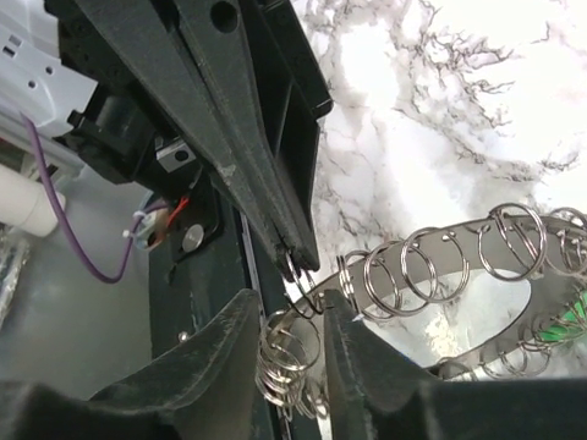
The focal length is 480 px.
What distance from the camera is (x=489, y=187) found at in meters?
0.30

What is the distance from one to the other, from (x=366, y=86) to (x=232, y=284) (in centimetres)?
20.8

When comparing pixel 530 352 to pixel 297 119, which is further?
pixel 530 352

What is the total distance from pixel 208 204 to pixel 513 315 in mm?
319

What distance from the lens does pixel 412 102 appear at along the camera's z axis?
375mm

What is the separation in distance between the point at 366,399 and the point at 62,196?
32.28 inches

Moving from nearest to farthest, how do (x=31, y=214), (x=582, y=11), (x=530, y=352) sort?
(x=530, y=352) < (x=582, y=11) < (x=31, y=214)

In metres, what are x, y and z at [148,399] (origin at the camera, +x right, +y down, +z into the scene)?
(-0.021, 0.026, 0.069)

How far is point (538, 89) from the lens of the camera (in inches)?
11.99

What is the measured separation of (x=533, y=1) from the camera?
338 millimetres

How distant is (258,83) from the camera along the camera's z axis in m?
0.18

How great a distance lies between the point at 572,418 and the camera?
31 mm

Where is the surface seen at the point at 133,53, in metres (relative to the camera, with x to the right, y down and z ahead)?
(-0.047, -0.050, 0.146)

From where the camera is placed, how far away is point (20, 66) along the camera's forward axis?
38.8cm

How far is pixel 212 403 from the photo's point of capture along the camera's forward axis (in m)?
0.08

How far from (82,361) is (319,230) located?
0.33 metres

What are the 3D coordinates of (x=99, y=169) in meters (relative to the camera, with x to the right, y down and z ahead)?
(-0.185, -0.048, 0.467)

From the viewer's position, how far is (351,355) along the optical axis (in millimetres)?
91

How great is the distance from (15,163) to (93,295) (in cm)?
246.2

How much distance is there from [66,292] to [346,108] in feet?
1.47

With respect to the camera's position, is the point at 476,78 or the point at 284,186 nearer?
the point at 284,186

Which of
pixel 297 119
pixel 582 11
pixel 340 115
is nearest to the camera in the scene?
pixel 297 119

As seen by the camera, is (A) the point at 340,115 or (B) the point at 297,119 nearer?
(B) the point at 297,119
